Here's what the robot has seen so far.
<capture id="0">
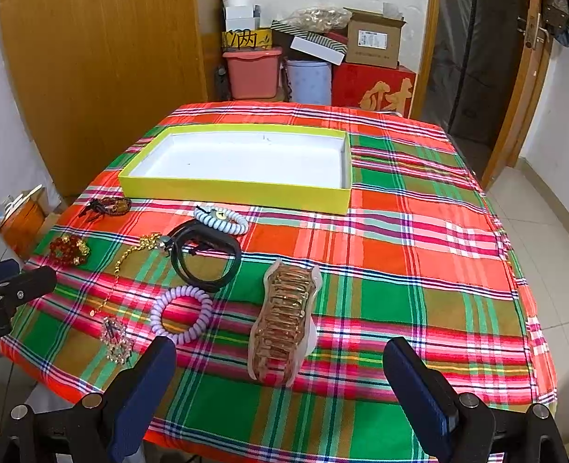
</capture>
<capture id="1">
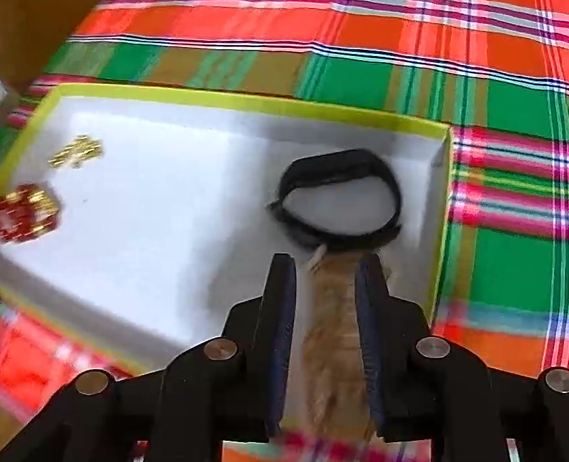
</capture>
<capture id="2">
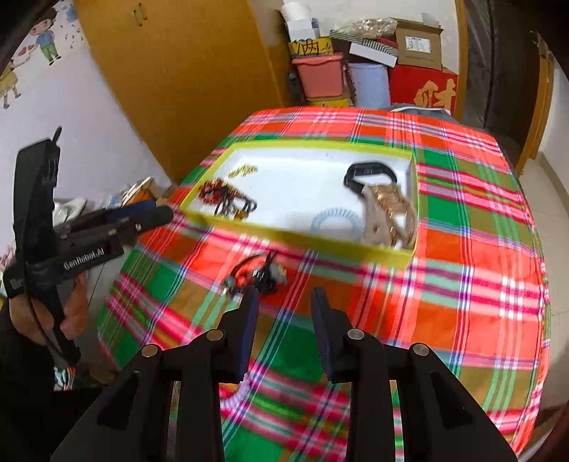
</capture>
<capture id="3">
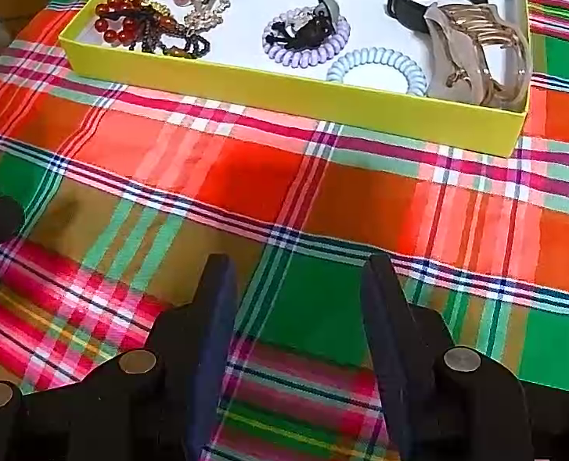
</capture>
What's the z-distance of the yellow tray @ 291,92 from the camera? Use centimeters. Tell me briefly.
Approximately 23.6 centimeters.
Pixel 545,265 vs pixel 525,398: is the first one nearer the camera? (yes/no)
no
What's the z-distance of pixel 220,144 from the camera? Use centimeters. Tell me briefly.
25.2 centimeters or so.
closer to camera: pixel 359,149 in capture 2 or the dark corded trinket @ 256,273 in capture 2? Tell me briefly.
the dark corded trinket @ 256,273 in capture 2
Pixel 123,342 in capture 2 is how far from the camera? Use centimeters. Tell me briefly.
Depth: 20.7 centimeters.
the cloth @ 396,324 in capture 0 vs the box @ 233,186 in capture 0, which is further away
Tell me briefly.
The box is deeper.
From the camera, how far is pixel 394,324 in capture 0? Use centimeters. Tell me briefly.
Close to 20.9 centimeters.
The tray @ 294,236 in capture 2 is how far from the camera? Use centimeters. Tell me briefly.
Close to 20.6 centimeters.
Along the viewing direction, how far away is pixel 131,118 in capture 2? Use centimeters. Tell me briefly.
The camera is 80.8 centimeters from pixel 131,118 in capture 2.
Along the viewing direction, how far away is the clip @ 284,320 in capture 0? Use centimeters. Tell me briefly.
Depth: 17.0 centimeters.
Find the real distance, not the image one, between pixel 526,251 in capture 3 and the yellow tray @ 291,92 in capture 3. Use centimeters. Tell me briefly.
Roughly 13.9 centimeters in a straight line.
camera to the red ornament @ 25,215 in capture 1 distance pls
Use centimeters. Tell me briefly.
Estimated at 24.1 centimeters.
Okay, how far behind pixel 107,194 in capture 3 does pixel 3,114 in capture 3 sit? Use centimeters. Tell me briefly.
Roughly 4.5 centimeters.
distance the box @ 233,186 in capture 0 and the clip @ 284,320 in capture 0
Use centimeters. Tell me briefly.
Just about 17.1 centimeters.
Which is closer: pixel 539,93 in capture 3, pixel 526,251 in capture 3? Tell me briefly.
It's pixel 526,251 in capture 3.
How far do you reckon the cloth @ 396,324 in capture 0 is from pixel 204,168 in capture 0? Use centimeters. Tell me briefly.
Best guess: 30.1 centimeters.
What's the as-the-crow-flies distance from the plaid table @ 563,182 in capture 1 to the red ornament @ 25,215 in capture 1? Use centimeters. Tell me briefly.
That's roughly 33.4 centimeters.
